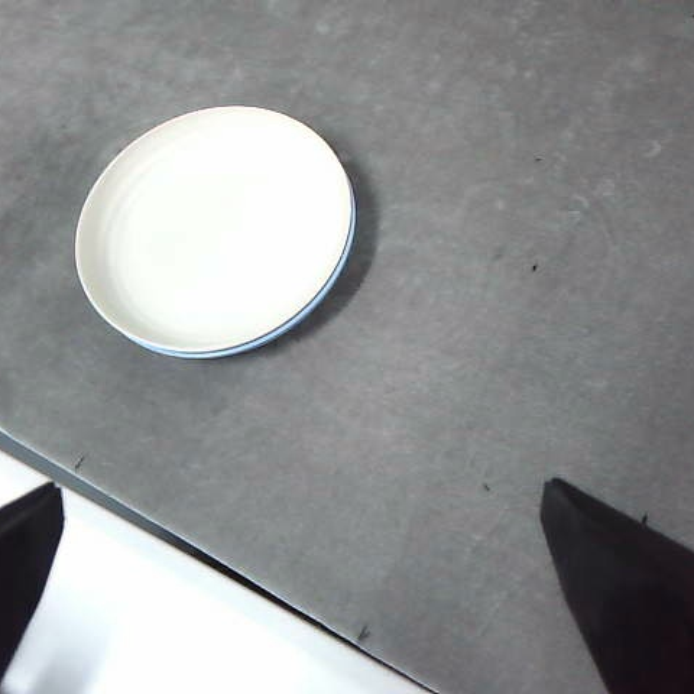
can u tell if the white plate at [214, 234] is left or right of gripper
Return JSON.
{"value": "left"}
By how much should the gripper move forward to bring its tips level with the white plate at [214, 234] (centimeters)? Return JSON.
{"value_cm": 38.4}
